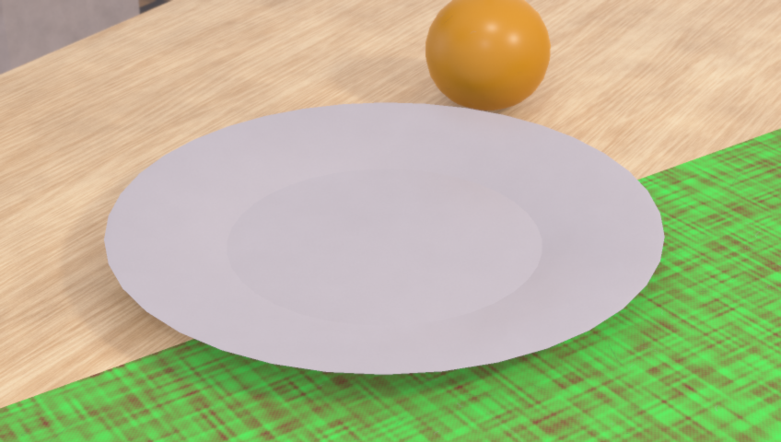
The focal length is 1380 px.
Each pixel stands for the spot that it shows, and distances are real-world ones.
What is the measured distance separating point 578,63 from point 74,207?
318 millimetres

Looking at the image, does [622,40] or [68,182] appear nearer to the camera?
[68,182]

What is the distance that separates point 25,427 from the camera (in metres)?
0.509

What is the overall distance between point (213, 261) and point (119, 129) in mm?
166

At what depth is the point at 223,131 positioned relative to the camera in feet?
2.280

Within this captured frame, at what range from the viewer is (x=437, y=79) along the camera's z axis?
74.3cm

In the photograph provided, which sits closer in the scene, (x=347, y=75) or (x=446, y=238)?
(x=446, y=238)

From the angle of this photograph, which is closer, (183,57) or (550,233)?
(550,233)

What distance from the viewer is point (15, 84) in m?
0.793

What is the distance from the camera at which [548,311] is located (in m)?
0.555

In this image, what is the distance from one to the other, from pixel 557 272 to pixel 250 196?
0.517 feet

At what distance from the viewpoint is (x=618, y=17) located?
34.81 inches

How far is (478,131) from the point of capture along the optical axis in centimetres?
70.2

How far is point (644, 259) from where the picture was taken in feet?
1.914

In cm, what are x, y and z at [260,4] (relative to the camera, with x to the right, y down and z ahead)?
(-8.6, -14.3, 90.9)

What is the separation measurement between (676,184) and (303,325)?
224 mm

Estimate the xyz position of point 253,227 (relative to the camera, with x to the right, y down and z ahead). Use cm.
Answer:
(-6.3, 0.3, 63.3)

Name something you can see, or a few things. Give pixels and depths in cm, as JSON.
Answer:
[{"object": "plate", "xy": [384, 238], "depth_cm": 62.5}]
